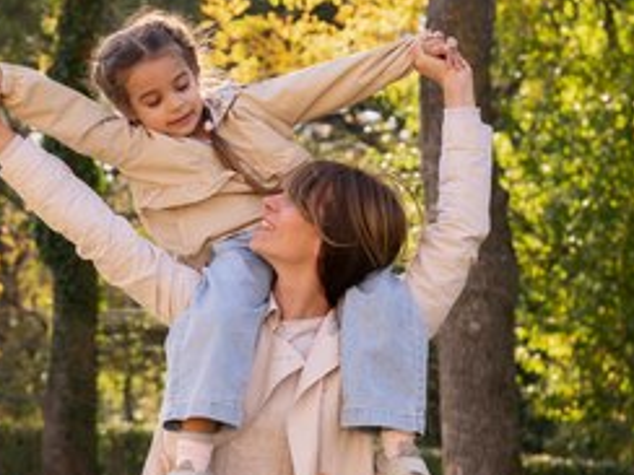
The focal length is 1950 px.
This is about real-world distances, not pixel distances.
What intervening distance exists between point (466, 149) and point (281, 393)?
63 centimetres

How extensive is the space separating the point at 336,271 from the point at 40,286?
3053 centimetres

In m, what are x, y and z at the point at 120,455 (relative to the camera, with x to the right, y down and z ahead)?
(-1.87, 2.08, 18.51)

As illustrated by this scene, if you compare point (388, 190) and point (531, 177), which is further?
point (531, 177)

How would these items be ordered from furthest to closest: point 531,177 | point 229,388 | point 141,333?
1. point 141,333
2. point 531,177
3. point 229,388

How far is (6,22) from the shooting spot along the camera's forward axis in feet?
104

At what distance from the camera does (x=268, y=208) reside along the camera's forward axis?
3.77m

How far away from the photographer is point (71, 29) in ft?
56.8

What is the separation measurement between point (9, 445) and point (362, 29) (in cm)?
582

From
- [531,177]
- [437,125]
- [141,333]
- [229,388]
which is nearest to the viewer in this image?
[229,388]

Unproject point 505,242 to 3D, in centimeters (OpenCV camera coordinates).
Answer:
(107, 3, 1121)

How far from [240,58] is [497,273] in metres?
7.35

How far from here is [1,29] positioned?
31.7m

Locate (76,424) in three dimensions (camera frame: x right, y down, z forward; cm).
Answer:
(-225, 176, 1822)

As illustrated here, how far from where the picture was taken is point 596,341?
50.4ft

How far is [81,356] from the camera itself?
18.1 m

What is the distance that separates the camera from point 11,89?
3.86 m

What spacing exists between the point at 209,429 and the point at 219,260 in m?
0.37

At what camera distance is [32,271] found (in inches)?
1321

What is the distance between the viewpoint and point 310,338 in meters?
3.76

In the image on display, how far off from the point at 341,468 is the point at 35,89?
0.98 metres

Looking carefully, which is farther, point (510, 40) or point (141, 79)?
point (510, 40)

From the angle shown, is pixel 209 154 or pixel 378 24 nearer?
pixel 209 154
